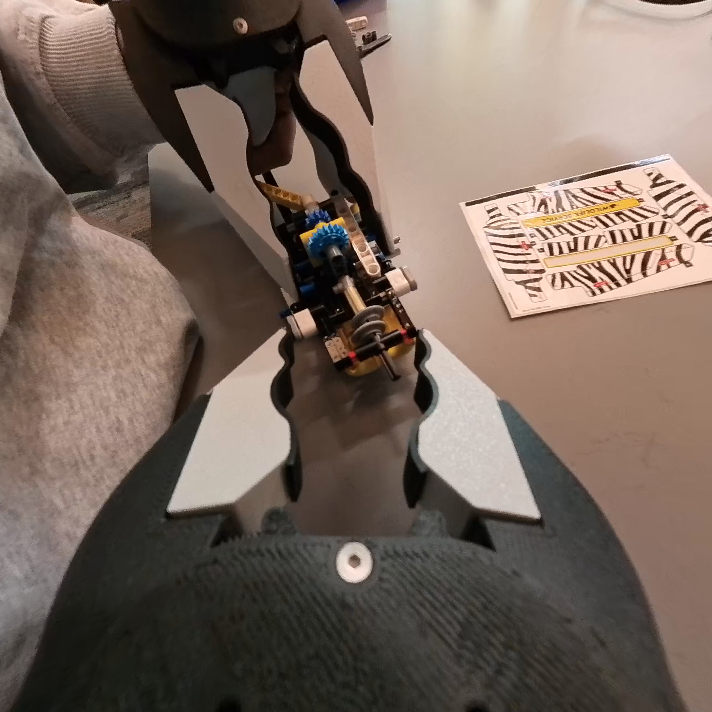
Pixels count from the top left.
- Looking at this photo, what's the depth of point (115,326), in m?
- About 0.170 m
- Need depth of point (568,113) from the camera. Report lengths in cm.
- About 24.7 cm
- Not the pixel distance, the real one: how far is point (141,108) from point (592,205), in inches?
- About 12.1 in
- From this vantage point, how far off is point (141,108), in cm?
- About 19.7 cm
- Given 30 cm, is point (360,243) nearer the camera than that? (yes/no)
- Yes
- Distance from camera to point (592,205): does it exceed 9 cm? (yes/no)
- Yes
